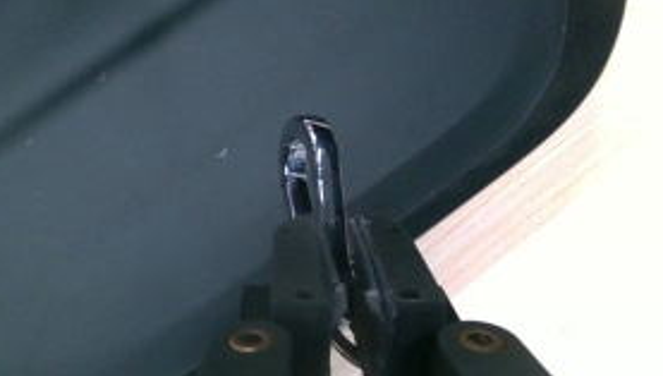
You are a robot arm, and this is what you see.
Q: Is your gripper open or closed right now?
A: My gripper is mostly closed, with its jaws pinched around an object.
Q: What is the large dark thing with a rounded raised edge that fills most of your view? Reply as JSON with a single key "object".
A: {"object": "dark tray or bin"}
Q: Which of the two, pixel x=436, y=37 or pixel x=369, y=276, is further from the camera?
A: pixel x=436, y=37
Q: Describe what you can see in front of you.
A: My black gripper jaws are holding a shiny, dark, looped object. Behind it is a large dark surface with a rounded raised edge, like a tray or bin. On the right, a pale surface with light wood grain is partly washed out by bright light.
